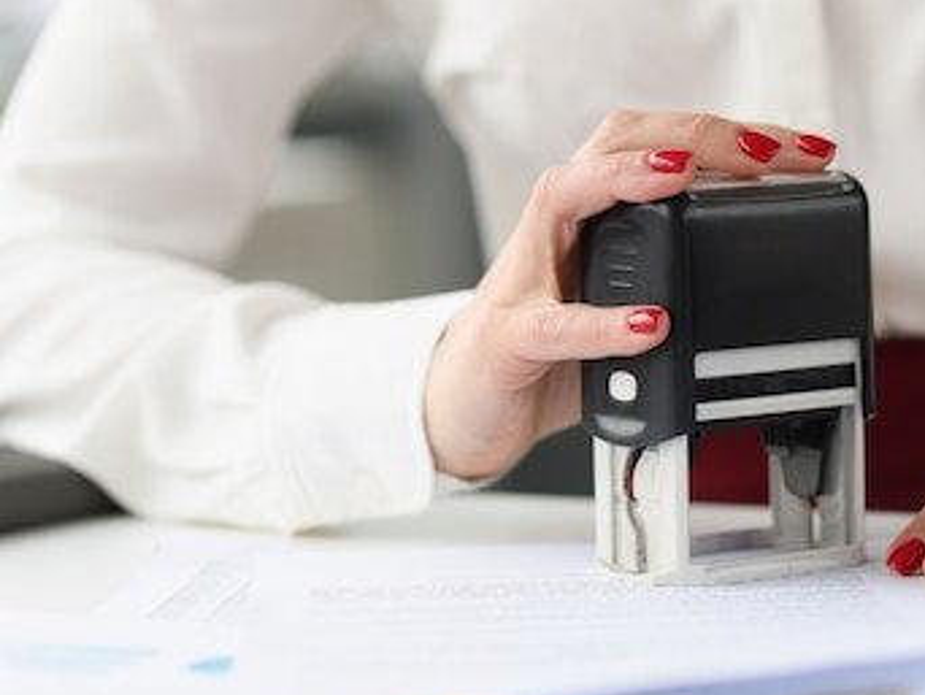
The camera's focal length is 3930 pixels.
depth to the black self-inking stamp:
37.5in
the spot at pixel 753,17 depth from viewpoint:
47.9in
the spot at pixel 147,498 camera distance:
45.0in
